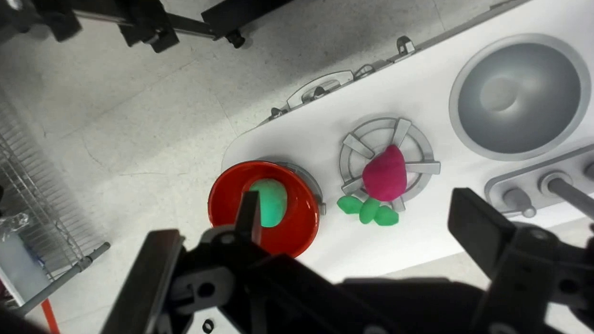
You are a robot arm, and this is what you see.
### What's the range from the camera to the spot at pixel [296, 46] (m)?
0.94 m.

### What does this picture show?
A robot gripper is held above a white toy kitchen counter with a grey sink, a stove burner with a dark pink and green toy vegetable on it, and a red-orange bowl holding a green object.

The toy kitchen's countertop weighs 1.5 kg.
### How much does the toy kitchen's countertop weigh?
It weighs 1.5 kg.

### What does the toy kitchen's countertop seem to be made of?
It seems to be made of smooth white plastic or a similar painted material.

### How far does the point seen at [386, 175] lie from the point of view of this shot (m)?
0.46 m.

